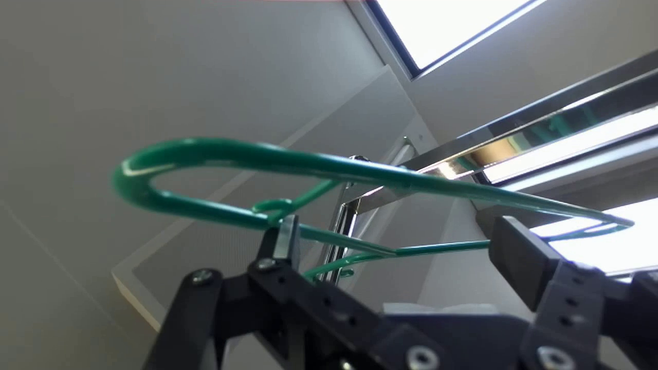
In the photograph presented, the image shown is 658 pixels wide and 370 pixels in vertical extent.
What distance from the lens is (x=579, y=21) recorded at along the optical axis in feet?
8.895

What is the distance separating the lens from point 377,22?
3547 mm

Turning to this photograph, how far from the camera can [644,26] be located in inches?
100.25

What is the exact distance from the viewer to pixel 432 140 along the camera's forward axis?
8.775 ft

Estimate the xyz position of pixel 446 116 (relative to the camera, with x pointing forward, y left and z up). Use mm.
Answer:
(3538, -1234, 686)

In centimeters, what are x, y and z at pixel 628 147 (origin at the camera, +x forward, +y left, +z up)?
(277.0, -240.0, 29.4)

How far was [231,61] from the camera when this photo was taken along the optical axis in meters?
2.106

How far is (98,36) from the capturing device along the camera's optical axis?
155.8 centimetres

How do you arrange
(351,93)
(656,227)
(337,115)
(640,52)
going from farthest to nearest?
(656,227) → (640,52) → (351,93) → (337,115)

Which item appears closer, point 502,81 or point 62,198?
point 62,198

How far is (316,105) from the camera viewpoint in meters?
2.568

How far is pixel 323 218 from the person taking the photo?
1594 millimetres

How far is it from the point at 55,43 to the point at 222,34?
92.6cm

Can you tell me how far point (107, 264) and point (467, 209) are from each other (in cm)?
342.9

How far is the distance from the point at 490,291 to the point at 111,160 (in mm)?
2732

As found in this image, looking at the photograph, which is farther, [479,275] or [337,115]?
[479,275]

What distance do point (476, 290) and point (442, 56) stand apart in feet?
7.364

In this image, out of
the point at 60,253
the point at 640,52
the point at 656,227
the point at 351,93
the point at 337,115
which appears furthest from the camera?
the point at 656,227

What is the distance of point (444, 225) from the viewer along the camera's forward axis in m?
2.404

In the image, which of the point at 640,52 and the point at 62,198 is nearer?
the point at 62,198

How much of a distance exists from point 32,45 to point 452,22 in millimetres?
3216

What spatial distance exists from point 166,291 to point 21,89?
0.910m

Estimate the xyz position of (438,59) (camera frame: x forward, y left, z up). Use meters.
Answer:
(3.530, -1.148, 1.257)
